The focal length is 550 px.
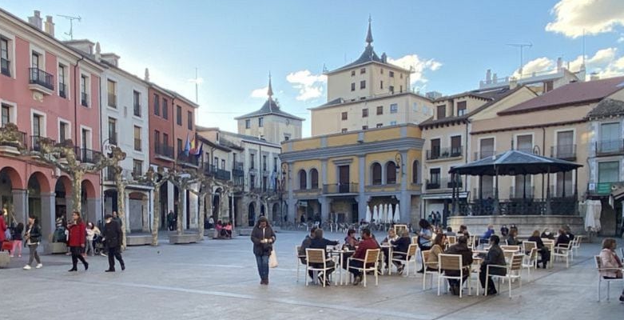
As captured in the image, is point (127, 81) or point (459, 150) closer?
point (127, 81)

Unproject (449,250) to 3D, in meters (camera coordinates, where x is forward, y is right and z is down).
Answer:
(10.73, 2.64, 1.74)

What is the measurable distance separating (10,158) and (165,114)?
18.4m

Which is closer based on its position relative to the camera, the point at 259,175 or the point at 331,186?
the point at 331,186

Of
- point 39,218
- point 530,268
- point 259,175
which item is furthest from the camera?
point 259,175

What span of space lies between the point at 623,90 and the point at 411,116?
993 inches

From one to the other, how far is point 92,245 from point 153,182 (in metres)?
7.80

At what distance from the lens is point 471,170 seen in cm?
2764

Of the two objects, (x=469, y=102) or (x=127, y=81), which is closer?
(x=127, y=81)

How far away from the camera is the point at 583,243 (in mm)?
27877

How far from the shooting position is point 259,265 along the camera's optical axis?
11.5m

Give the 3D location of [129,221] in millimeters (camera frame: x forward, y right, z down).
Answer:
(38376, -12921, 4316)

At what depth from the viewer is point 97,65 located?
1336 inches

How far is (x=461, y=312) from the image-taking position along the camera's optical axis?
8.57 metres

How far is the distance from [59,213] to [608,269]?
30.5 m

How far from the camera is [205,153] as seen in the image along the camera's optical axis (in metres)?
53.2

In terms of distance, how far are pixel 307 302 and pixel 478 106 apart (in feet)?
150

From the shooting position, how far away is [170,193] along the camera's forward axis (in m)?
44.3

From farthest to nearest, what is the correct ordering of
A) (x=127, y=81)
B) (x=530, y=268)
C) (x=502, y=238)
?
(x=127, y=81)
(x=502, y=238)
(x=530, y=268)

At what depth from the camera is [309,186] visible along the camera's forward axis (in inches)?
2256

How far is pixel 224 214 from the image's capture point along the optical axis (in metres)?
34.3

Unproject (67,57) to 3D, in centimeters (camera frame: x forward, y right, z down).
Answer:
(3087, -1388, -583)

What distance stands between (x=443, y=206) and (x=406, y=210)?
474cm
